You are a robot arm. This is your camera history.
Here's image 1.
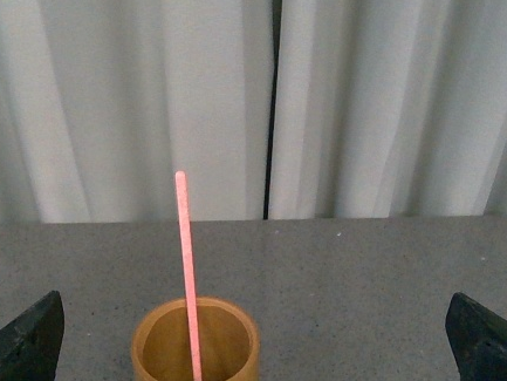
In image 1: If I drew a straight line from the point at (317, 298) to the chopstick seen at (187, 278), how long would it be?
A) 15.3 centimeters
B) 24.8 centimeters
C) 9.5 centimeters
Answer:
B
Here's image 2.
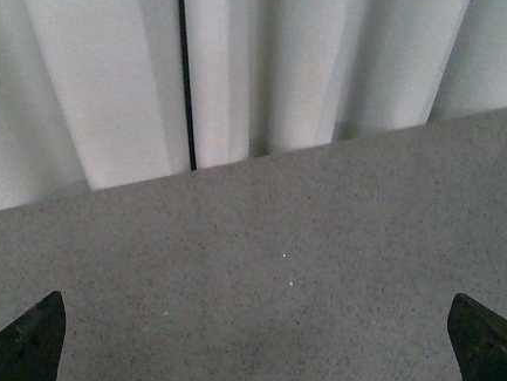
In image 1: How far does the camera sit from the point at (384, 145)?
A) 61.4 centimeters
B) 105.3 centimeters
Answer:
A
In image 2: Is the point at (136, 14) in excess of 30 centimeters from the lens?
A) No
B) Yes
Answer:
B
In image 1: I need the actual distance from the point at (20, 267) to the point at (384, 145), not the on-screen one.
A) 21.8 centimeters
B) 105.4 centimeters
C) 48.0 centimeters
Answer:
C
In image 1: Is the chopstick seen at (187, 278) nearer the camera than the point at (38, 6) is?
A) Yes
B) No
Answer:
A
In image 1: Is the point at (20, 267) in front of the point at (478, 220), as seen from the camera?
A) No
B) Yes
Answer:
B
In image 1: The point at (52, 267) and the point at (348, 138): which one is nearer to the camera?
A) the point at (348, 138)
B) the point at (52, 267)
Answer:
B
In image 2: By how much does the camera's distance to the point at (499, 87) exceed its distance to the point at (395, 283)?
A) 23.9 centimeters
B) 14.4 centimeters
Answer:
B
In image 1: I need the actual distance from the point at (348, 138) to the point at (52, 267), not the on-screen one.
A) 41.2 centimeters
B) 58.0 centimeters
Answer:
A
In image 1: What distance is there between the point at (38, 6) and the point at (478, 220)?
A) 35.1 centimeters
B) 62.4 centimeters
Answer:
B
